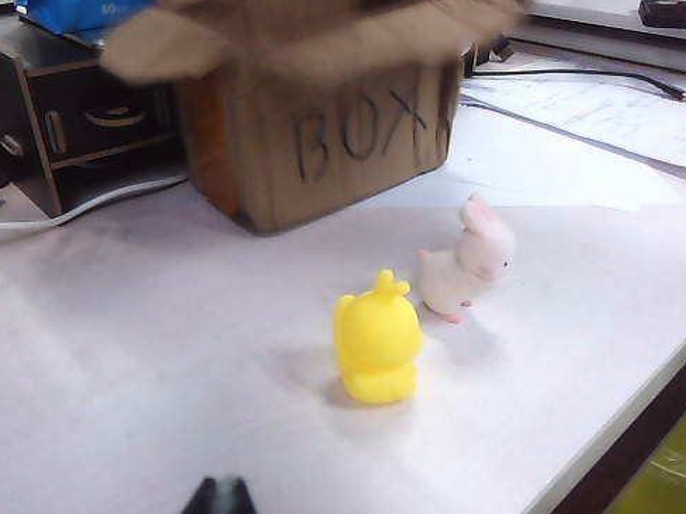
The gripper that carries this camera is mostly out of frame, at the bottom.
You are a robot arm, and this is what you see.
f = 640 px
Left or right of the gripper: the box at pixel [312, 45]? Looks like right.
Checking: how far is the box at pixel [312, 45] from my camera right now, in cm? Roughly 35.5 cm.
